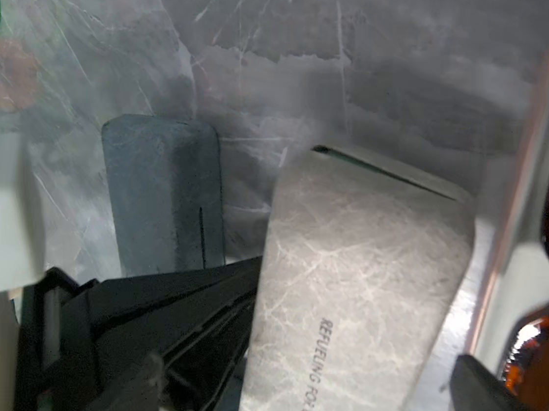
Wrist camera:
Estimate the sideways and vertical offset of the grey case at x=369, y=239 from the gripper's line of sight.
right by 22 mm, up by 32 mm
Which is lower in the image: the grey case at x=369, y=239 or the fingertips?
the fingertips
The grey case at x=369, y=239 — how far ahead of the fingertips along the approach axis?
19 mm
